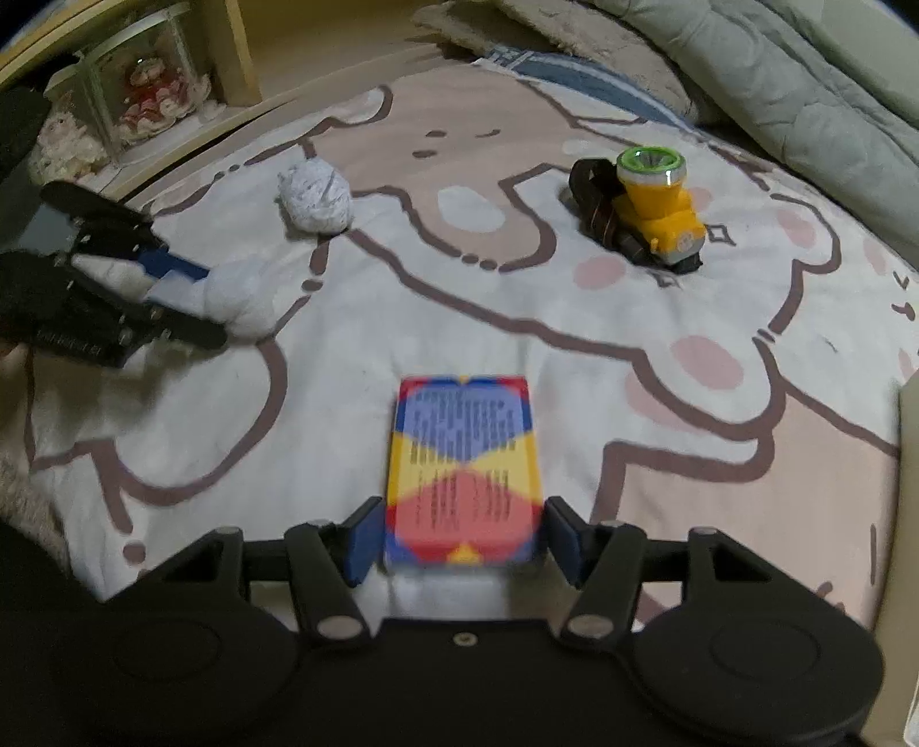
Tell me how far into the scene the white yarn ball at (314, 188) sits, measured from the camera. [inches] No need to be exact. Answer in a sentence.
The estimated depth of the white yarn ball at (314, 188) from the camera is 10 in.
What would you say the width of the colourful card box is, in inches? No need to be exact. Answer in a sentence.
Edge to edge, the colourful card box spans 2 in.
